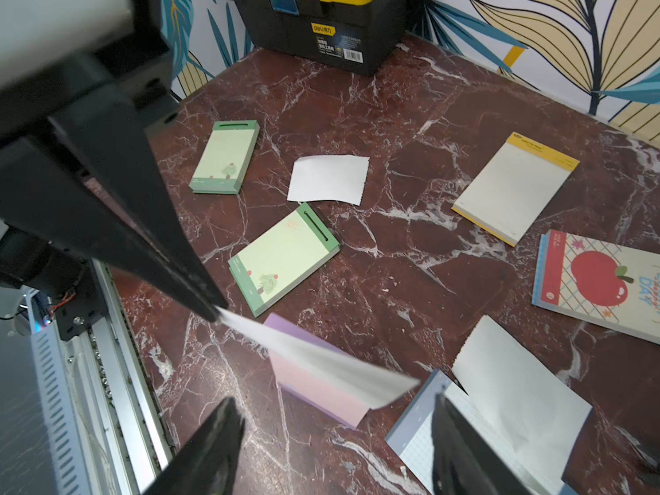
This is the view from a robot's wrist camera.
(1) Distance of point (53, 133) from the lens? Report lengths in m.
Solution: Approx. 0.082m.
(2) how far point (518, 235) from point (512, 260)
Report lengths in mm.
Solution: Approx. 31mm.
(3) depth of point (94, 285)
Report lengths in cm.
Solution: Approx. 48.0cm.
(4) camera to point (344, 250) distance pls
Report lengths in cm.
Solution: Approx. 43.1cm.
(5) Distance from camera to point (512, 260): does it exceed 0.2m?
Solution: Yes.
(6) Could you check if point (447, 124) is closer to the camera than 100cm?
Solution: Yes.
